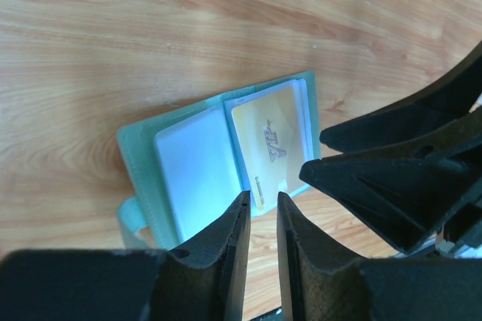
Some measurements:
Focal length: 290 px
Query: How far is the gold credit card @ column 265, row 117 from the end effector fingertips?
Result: Around 3.1 inches, I'd say.
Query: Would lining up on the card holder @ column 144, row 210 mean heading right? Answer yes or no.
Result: No
